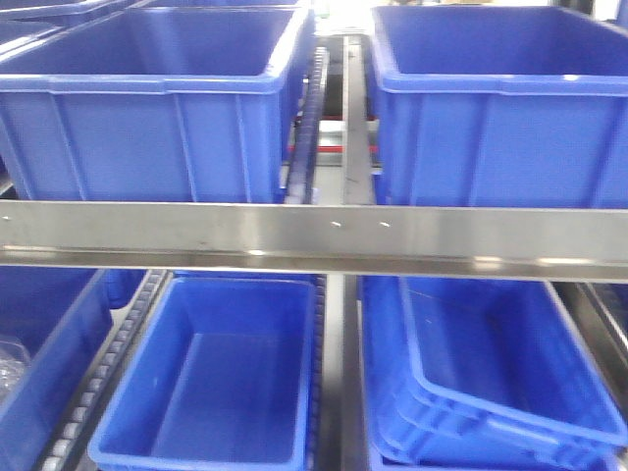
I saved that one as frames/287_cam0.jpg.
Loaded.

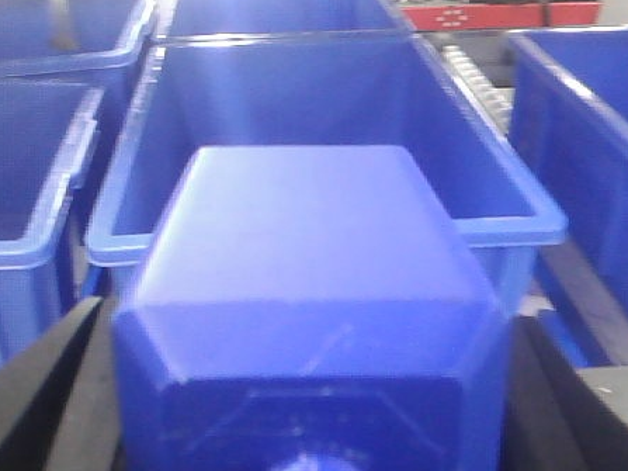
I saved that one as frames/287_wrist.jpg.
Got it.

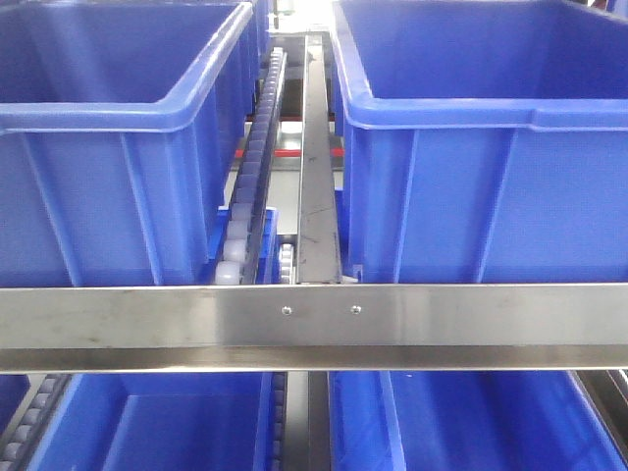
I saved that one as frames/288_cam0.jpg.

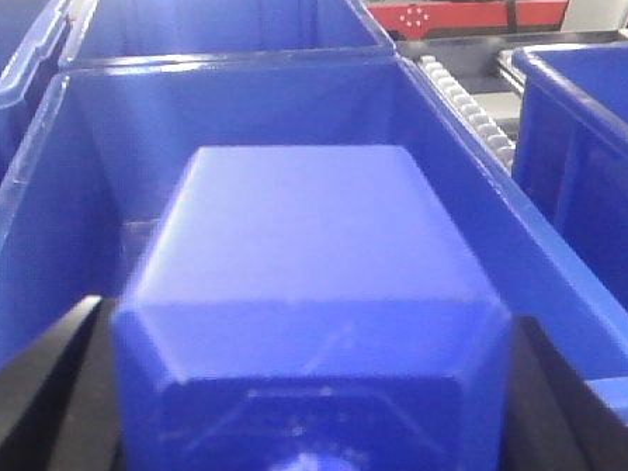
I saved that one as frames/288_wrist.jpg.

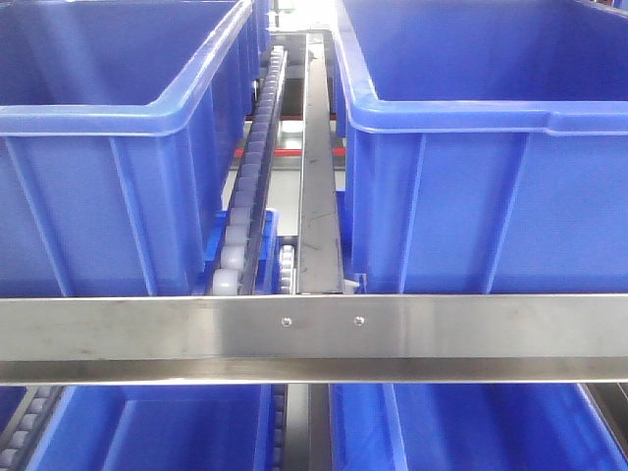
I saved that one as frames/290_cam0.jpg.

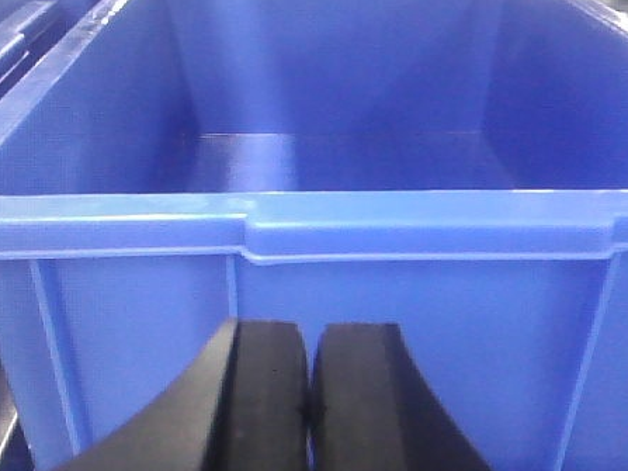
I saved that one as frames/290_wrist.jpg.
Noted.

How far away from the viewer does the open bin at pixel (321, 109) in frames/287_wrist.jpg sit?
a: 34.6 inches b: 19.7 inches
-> a
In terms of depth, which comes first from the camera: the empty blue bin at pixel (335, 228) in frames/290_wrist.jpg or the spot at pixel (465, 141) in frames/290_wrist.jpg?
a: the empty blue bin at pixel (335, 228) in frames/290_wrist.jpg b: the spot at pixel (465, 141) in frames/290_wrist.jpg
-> a
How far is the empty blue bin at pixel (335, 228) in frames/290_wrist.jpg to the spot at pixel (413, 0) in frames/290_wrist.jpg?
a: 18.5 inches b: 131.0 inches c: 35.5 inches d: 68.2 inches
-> a
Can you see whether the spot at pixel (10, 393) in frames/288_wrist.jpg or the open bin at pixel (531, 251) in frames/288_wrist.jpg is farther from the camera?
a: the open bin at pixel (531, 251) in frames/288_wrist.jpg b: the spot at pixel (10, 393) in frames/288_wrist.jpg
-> a
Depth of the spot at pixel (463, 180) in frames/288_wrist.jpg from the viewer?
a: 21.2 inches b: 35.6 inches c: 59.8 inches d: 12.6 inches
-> a
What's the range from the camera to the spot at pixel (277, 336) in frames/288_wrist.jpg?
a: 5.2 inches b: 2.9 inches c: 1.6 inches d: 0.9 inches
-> b
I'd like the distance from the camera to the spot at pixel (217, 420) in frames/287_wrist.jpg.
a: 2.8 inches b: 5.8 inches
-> a
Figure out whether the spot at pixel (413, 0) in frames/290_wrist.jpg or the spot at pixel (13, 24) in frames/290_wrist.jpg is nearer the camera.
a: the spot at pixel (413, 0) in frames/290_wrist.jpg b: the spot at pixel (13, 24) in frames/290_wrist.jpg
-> b
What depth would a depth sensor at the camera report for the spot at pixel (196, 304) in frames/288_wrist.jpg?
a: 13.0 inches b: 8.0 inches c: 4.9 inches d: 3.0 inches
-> d
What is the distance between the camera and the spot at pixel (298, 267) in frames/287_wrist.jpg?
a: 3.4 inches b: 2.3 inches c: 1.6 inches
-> a
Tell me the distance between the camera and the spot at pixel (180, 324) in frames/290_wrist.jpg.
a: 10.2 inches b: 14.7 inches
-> a
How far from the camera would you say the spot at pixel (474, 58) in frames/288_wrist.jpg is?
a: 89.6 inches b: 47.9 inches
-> b
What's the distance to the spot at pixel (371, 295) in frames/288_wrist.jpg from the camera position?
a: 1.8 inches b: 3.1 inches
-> b
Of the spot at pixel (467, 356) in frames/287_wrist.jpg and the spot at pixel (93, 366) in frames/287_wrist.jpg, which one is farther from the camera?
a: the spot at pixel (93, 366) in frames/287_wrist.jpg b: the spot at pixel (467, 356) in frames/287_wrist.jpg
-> a
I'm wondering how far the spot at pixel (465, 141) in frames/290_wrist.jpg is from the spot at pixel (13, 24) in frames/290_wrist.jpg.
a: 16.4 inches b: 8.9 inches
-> a
